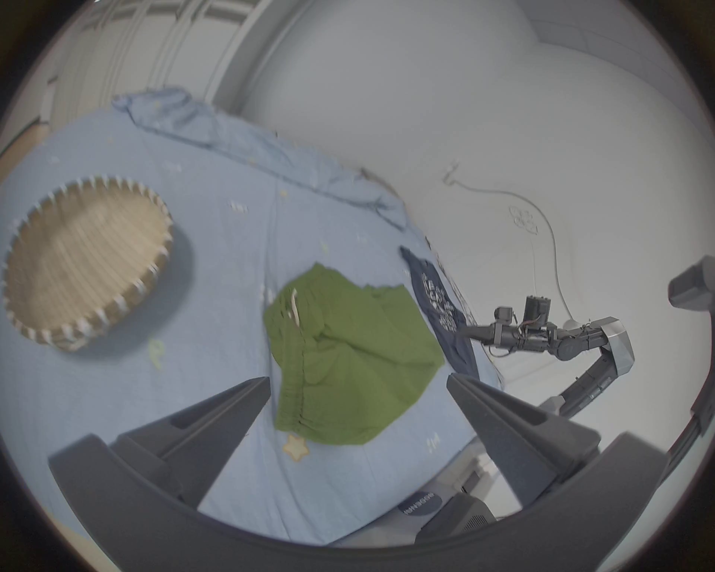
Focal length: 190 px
relative depth pixel (x=504, y=174) wrt pixel (x=266, y=337) ... 24.1 inches
distance from pixel (x=518, y=388) to pixel (x=266, y=337) ... 39.7 inches
camera-to-pixel (x=423, y=199) distance ... 54.3 inches
distance camera to pixel (x=386, y=377) ... 14.1 inches
measured depth of pixel (x=518, y=388) ... 25.1 inches
deeper of pixel (x=310, y=275) and pixel (x=350, y=458) ... pixel (x=310, y=275)
